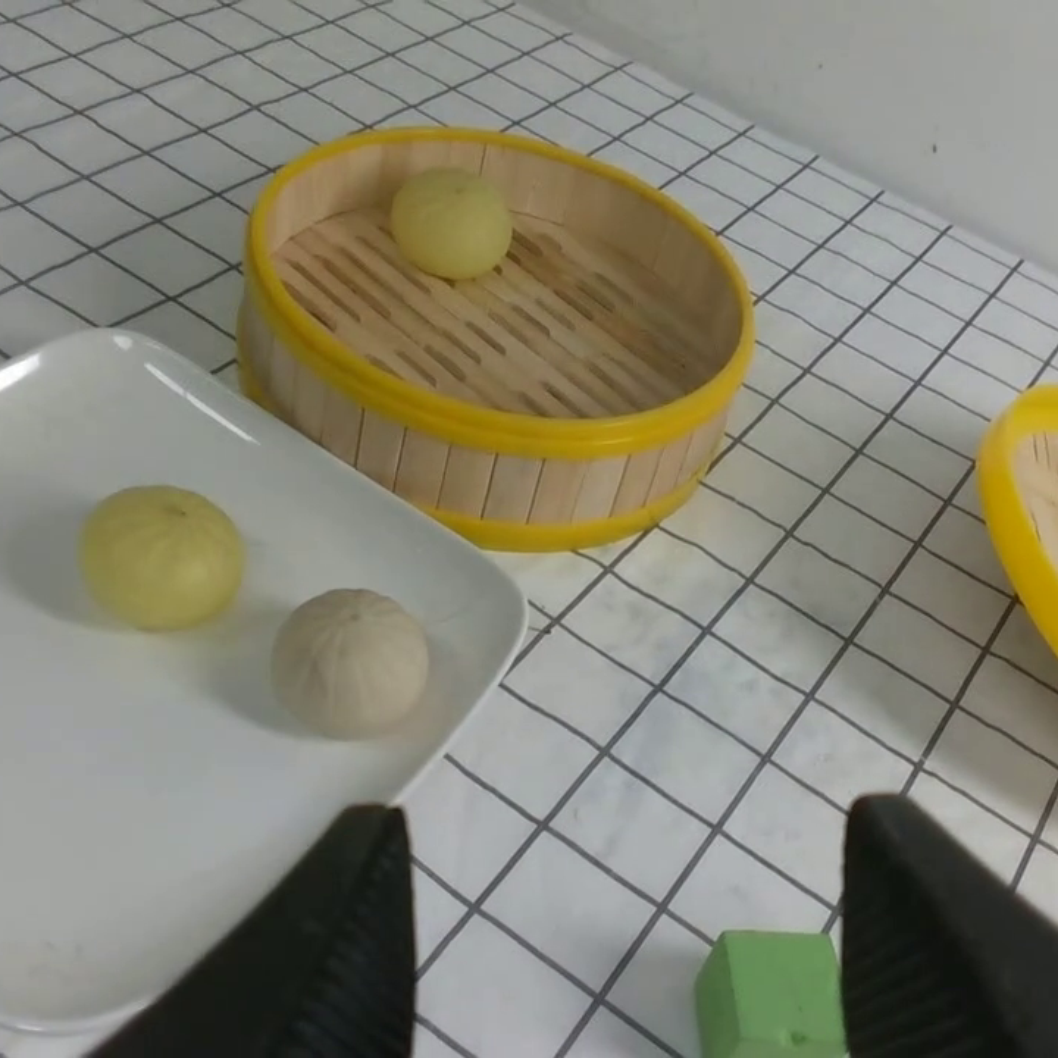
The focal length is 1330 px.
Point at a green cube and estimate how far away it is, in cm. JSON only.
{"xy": [769, 1004], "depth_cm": 38.2}
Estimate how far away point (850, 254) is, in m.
0.778
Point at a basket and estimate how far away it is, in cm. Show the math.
Pixel: (606, 384)
Endpoints: (263, 194), (715, 452)
Span in pixels = sqrt((715 - 263)^2 + (452 - 194)^2) = 520 px
True span: about 22.3 cm
Depth = focal length * true span / span in pixels = 1330 * 22.3 / 520 = 57.0 cm
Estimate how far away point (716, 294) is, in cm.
61.4
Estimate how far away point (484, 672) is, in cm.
46.9
